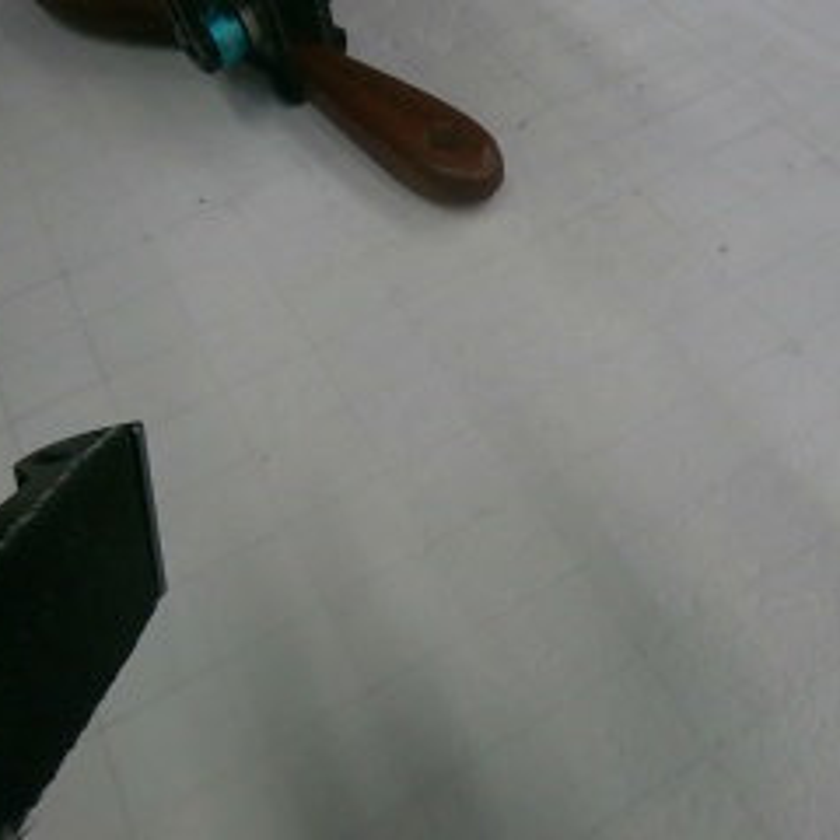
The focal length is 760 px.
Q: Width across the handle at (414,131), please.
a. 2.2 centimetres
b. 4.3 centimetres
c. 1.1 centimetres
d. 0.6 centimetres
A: a.
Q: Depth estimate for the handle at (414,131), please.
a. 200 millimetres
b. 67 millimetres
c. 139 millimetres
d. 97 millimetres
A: a.
